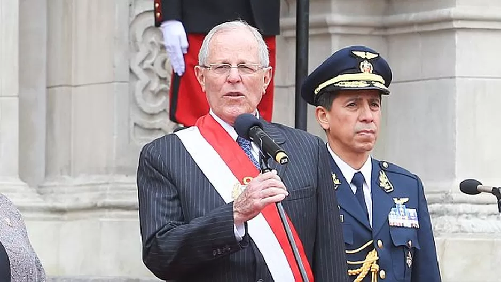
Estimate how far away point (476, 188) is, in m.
11.508
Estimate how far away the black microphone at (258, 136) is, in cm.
973.4
